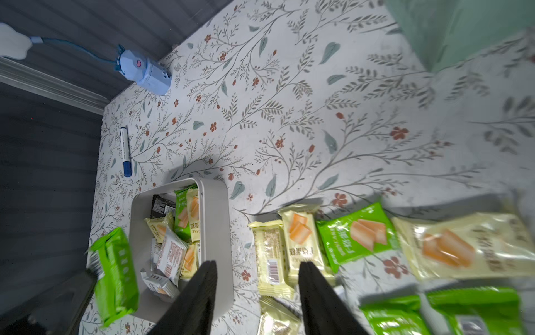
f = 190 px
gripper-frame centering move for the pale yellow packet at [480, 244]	right by 17.5 centimetres and down by 3.2 centimetres
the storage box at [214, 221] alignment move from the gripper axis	left by 6.7 centimetres and down by 10.3 centimetres
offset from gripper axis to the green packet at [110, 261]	left by 14.4 centimetres and down by 7.0 centimetres
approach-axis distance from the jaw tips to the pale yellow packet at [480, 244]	4.6 centimetres
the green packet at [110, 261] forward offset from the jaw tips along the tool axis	5.8 centimetres
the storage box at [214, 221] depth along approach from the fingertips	14.6 centimetres
